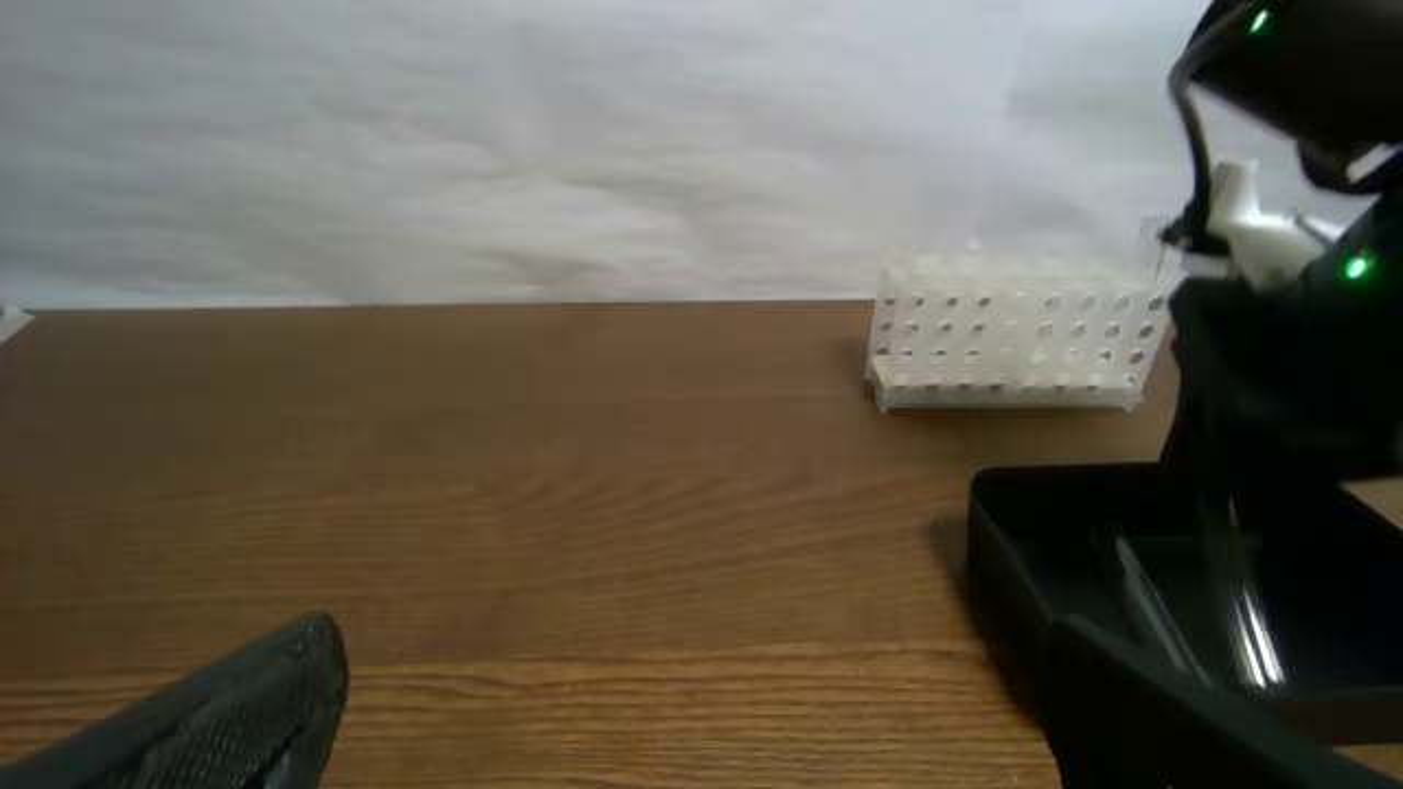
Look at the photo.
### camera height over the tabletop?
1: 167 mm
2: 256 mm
2: 256 mm

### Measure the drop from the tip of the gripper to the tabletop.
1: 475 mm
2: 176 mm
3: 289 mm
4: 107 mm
2: 176 mm

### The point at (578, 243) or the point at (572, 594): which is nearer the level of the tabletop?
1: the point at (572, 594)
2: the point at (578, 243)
1: the point at (572, 594)

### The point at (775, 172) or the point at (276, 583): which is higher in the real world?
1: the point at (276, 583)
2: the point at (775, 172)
2: the point at (775, 172)

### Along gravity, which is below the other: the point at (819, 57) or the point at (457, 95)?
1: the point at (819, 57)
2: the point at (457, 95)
2: the point at (457, 95)

